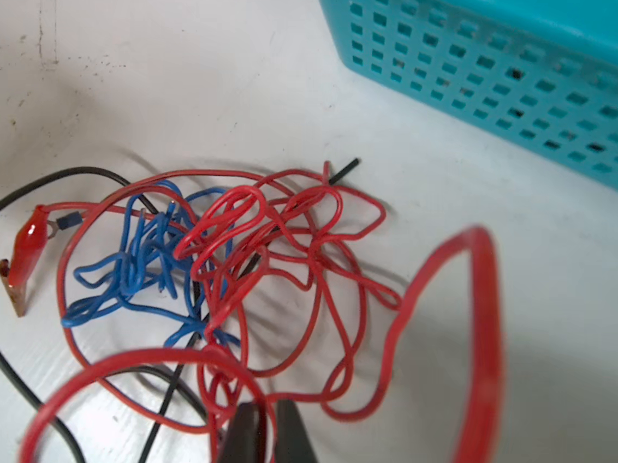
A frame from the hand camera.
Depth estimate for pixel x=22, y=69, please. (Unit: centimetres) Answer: 22.0
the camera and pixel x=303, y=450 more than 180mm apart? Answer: No.
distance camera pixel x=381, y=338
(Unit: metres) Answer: 0.179
